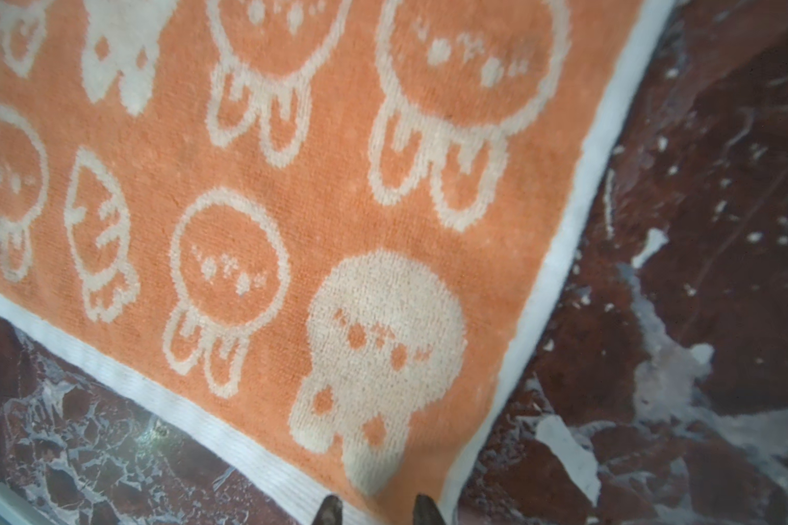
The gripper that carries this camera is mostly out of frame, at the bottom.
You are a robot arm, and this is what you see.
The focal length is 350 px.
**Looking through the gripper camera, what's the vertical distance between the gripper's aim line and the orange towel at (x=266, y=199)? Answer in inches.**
up: 2.6 inches

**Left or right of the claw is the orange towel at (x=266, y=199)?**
left

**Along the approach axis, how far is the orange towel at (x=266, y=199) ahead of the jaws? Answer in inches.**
2.2 inches

